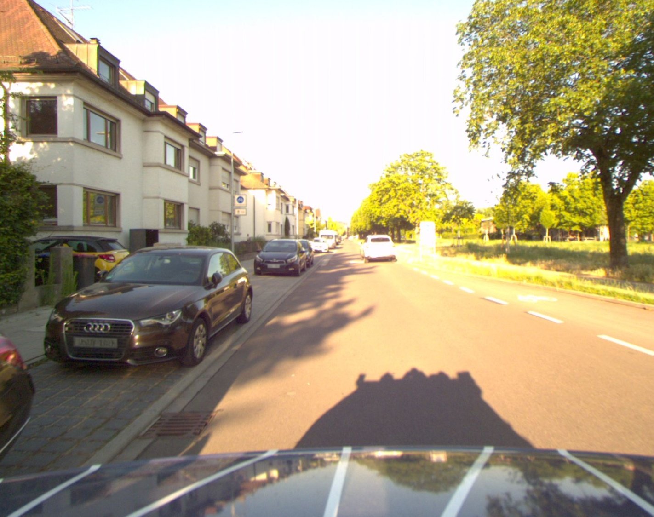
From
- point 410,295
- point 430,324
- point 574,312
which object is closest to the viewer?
point 430,324

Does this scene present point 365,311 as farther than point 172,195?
No

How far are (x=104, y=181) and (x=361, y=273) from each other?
11111mm

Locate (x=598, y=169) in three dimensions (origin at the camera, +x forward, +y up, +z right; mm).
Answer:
(13300, 2966, 9054)

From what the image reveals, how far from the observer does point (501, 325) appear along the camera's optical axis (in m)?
7.50

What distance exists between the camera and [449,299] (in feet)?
35.7

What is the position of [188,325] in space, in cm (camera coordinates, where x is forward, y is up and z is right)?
(508, -78, -161)

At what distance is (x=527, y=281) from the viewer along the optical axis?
40.2ft

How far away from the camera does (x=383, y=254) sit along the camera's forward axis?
76.0ft

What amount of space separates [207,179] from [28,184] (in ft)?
65.4

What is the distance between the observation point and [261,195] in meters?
47.1

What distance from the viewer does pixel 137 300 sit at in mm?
5289

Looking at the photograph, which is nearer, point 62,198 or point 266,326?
point 266,326

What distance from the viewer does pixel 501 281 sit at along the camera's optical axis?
43.6 ft

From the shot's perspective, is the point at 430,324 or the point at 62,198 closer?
the point at 430,324

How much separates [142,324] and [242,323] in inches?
114

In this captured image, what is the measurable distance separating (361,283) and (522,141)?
7.52 metres

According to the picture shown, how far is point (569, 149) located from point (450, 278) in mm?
6082

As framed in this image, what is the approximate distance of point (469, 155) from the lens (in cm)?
1333

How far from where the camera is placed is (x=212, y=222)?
28.4m

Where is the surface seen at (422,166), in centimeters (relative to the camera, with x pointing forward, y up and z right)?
(4962, 1110, 1176)

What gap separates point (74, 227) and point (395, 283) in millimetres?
11180

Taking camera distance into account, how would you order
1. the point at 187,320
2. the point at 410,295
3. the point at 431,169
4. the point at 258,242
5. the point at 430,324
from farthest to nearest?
the point at 431,169, the point at 258,242, the point at 410,295, the point at 430,324, the point at 187,320
